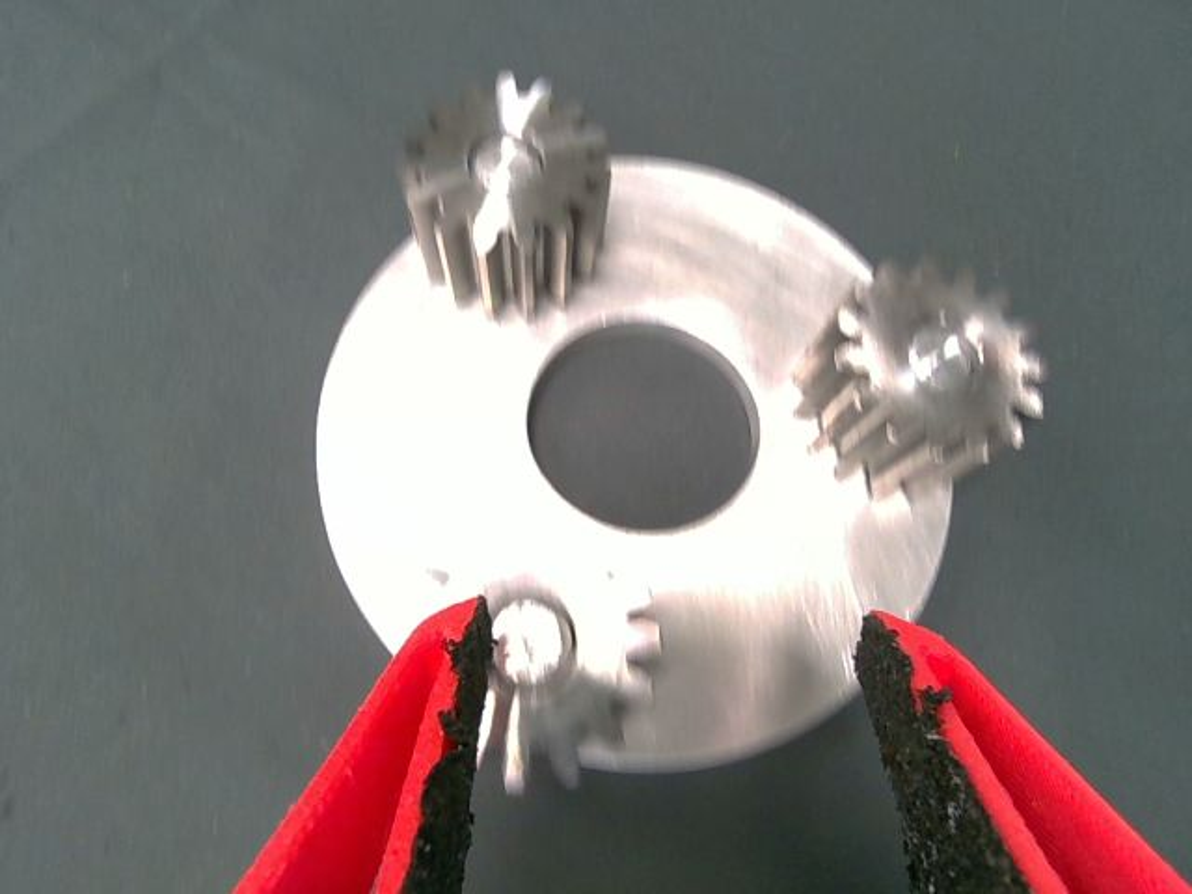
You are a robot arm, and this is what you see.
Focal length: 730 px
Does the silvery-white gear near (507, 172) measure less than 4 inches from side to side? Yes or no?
yes

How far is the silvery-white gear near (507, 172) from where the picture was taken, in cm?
14.1 centimetres

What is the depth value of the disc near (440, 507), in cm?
14.5 centimetres

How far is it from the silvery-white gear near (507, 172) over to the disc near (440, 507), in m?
0.067 metres

